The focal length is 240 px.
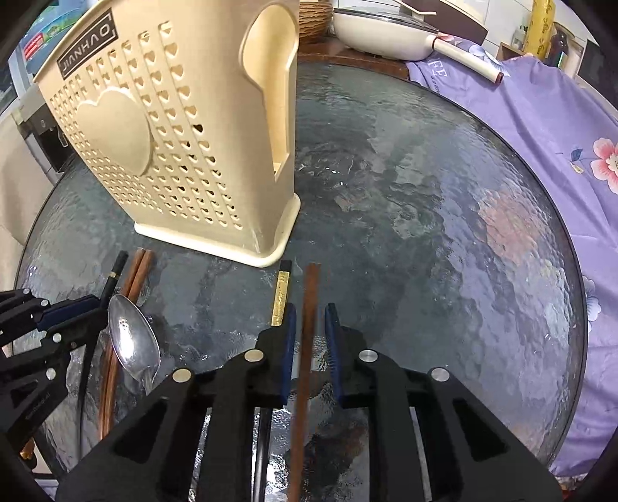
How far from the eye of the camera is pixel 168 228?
0.142 meters

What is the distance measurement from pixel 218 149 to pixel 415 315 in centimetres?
13.5

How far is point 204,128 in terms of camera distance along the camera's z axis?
63 millimetres

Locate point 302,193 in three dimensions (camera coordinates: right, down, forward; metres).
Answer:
(-0.005, -0.043, 0.180)

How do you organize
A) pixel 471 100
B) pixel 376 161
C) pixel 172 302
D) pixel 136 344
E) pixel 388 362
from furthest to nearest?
pixel 471 100 → pixel 376 161 → pixel 172 302 → pixel 136 344 → pixel 388 362

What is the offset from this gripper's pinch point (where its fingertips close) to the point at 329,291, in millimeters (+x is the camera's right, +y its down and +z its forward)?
(11, -11, 10)

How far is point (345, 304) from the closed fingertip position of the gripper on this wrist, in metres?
0.022

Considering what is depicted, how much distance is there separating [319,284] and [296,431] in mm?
86

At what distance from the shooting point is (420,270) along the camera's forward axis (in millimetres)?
146

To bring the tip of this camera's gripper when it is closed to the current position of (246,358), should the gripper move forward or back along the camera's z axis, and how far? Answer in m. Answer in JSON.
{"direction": "back", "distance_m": 0.055}

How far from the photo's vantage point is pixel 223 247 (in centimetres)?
14.3

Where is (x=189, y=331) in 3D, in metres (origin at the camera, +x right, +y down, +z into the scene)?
(-0.072, 0.050, 0.125)

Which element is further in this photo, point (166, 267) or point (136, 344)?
point (166, 267)

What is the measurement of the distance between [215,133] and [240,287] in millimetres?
98

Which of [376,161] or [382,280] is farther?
[376,161]

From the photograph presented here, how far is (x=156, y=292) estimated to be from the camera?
137 millimetres

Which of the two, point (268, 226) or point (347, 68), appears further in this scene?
point (347, 68)

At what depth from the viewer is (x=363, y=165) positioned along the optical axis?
19.9 cm

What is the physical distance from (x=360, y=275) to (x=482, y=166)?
0.711 feet

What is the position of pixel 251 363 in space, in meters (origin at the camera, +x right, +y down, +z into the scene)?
(-0.019, 0.038, 0.071)

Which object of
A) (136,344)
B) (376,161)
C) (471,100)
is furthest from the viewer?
(471,100)

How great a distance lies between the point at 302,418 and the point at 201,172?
0.407 feet

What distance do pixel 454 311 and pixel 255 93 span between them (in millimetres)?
159

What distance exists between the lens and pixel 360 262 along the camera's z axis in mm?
150

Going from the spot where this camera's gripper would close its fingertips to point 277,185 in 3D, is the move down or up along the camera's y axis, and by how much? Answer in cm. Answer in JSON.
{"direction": "up", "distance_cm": 6.8}

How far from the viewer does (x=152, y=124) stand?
0.205 feet

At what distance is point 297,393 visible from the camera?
106 millimetres
